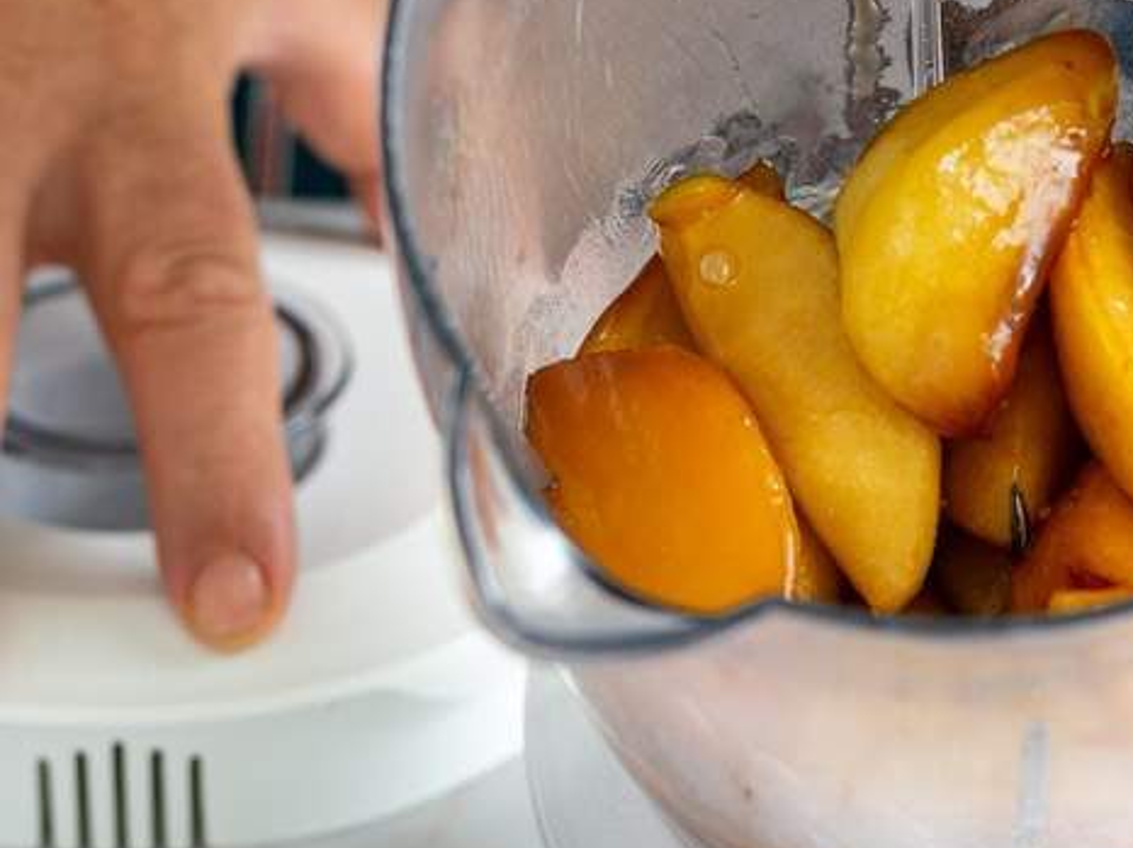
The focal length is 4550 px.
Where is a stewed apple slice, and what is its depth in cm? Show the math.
Pixel: (968, 222)
Edge pixels: (895, 397), (1051, 37)
Span in the image = sqrt((1051 - 895)^2 + (397 - 37)^2) = 392 px
Actual span: about 4.9 cm
Distance from the camera = focal length * actual span / span in the image = 4550 * 4.9 / 392 = 56.9 cm
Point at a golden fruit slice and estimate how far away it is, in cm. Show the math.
Pixel: (805, 377)
Edge pixels: (694, 178), (917, 586)
Span in the image = sqrt((917 - 694)^2 + (586 - 178)^2) = 465 px
Actual span: about 5.8 cm
Distance from the camera = focal length * actual span / span in the image = 4550 * 5.8 / 465 = 56.8 cm
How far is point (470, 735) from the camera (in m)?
0.661
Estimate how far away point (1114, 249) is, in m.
0.567
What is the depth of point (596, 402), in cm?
55.2
